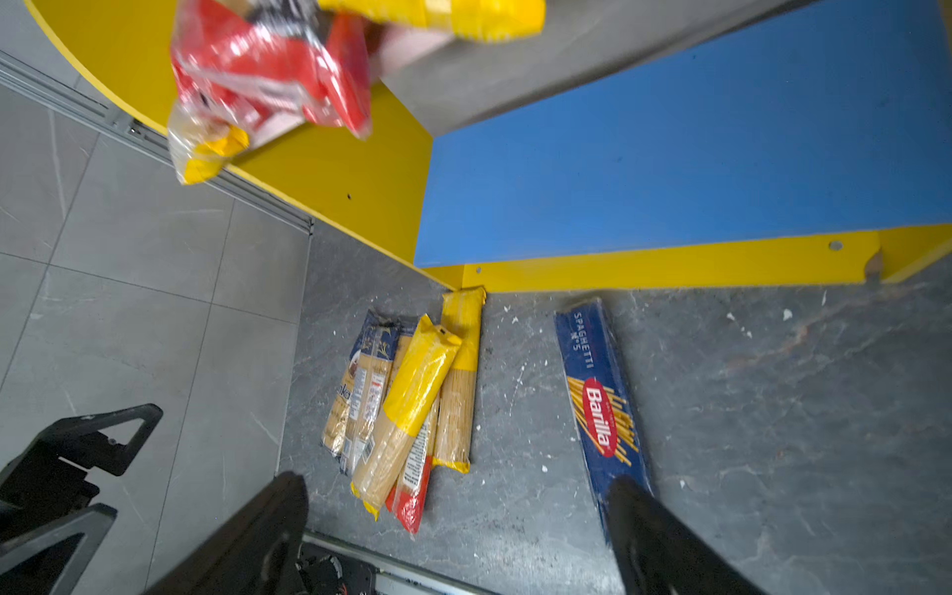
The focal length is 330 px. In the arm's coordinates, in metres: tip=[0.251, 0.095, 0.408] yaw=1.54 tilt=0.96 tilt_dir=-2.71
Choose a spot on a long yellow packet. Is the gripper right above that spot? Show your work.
Long yellow packet: pixel (434, 343)
Where the gripper would land: (620, 443)
Offset right in the picture: about -0.238 m
Offset up in the picture: about 0.131 m
Picture right, in the arm's axes = (cos(yaw), sin(yaw)) = (cos(1.54), sin(1.54)) = (0.031, 1.000)
Picture up, in the arm's axes = (-sin(yaw), cos(yaw)) = (-1.000, 0.031)
Move = offset right * picture right + offset up * picture up = -0.238 * (0.031, 1.000) + 0.131 * (-1.000, 0.031) = (-0.138, -0.234) m
New position = tip + move = (0.251, 0.095) + (-0.138, -0.234) = (0.113, -0.139) m
Distance to move = sqrt((-0.138)^2 + (-0.234)^2) = 0.272 m
Lined up (within 0.02 m)? 0.272 >= 0.02, so no
